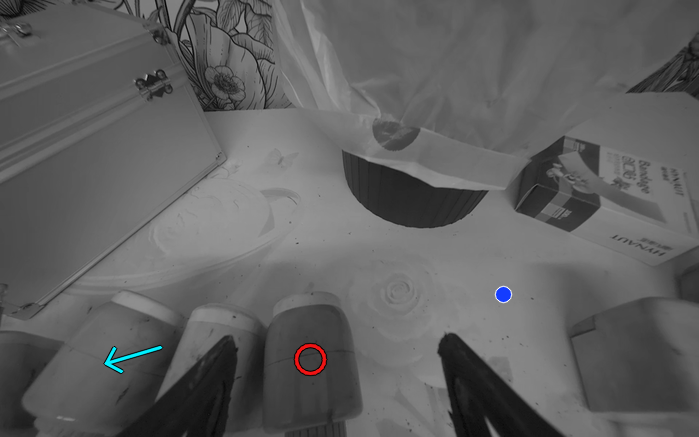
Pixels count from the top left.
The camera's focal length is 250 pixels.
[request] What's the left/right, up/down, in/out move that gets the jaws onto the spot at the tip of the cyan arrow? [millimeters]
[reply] It's 135 millimeters to the left, 48 millimeters down and 27 millimeters forward.
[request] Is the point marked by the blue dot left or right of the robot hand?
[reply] Easy: right.
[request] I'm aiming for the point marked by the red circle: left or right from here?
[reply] Looks like left.
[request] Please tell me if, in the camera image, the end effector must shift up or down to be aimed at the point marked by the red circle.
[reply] Down.
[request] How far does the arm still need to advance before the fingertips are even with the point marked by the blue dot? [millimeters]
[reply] Close to 117 millimeters.
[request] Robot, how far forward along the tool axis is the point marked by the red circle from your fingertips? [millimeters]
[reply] Still 24 millimeters.
